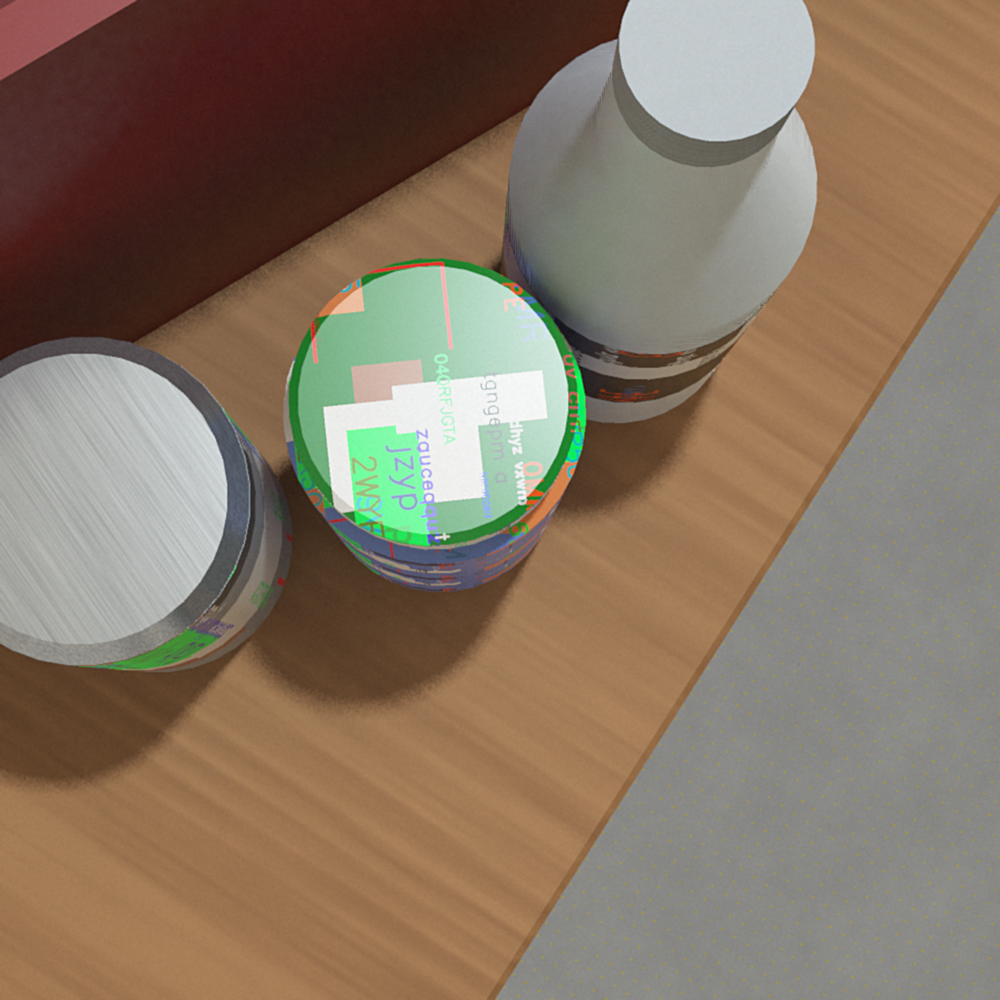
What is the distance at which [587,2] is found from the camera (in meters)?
0.515

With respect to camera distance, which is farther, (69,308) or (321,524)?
(321,524)

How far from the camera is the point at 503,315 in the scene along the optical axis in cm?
42.9

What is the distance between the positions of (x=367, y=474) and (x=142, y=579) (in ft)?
0.176

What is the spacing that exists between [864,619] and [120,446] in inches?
38.91

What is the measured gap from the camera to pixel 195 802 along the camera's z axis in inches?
22.12

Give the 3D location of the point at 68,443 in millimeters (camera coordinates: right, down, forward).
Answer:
(-86, -11, 447)

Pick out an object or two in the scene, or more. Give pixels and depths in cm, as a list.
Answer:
- bottle [664, 194]: 38.2 cm
- jar [435, 421]: 42.7 cm

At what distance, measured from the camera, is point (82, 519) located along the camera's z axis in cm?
44.5

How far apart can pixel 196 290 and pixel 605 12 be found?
121 millimetres

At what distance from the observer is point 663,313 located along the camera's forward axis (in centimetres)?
42.7

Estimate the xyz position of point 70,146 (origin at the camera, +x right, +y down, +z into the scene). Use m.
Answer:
(-0.077, -0.063, 0.402)

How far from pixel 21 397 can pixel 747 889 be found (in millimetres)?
988

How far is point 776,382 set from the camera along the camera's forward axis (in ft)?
1.882

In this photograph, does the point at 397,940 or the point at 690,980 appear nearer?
the point at 397,940

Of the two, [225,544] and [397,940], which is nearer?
[225,544]

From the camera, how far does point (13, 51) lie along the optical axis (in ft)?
1.161

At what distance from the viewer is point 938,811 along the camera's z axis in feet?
4.512
